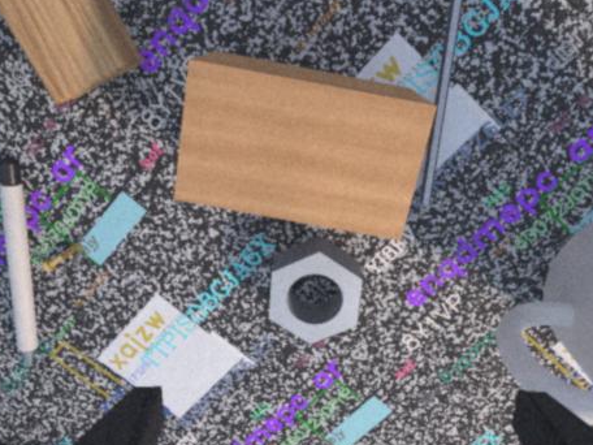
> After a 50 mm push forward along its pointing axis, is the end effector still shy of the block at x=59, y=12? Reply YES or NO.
YES
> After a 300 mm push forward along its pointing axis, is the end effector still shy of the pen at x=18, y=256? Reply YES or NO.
NO
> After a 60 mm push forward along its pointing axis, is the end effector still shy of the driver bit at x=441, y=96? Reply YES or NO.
YES
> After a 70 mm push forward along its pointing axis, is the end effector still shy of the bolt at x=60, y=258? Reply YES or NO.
YES
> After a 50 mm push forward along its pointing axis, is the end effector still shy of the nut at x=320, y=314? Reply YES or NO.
YES
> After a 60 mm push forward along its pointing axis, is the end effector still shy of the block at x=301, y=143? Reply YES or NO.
YES
